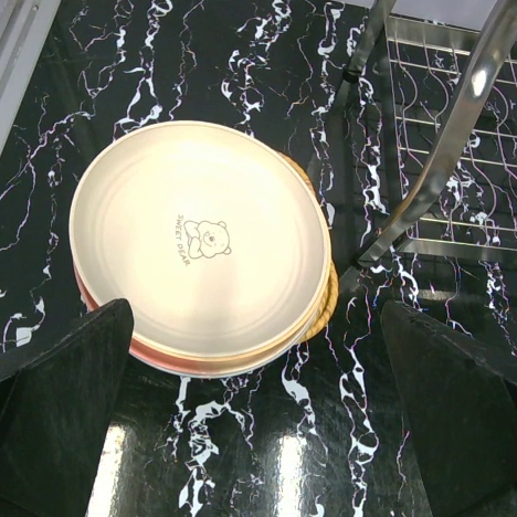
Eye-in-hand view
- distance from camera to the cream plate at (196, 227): 0.352 m
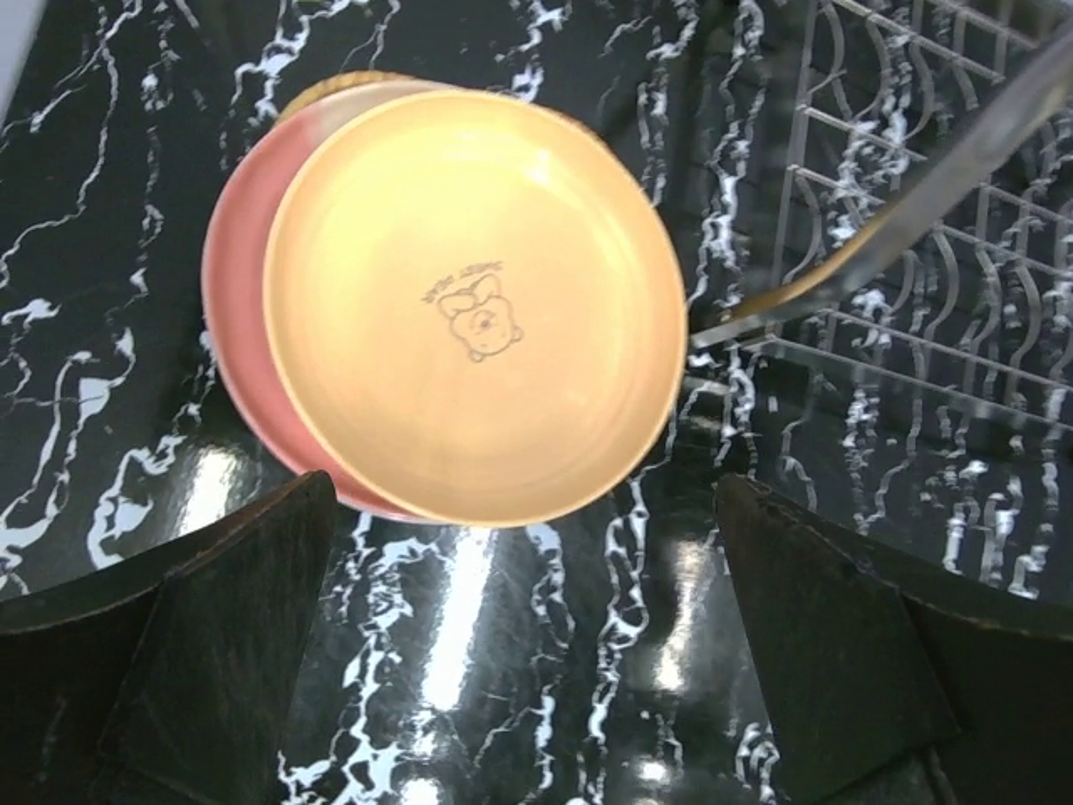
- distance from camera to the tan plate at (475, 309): 0.316 m
